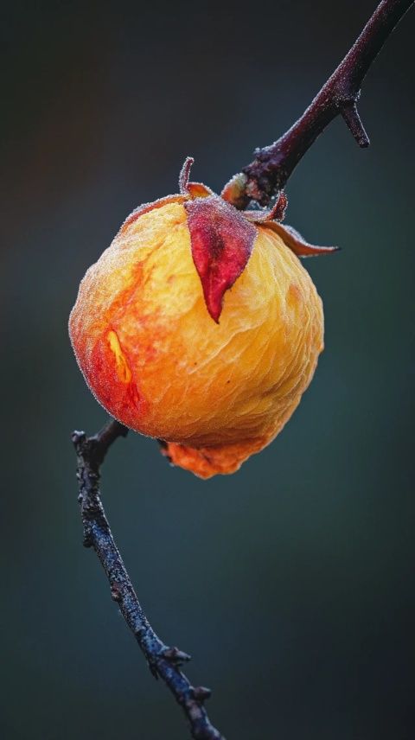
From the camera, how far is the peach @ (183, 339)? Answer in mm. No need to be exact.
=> roughly 213 mm
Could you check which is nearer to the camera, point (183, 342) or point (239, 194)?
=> point (183, 342)
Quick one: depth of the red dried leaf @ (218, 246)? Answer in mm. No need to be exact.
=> roughly 211 mm
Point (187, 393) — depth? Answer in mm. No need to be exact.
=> roughly 216 mm
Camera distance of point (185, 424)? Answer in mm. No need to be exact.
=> roughly 220 mm
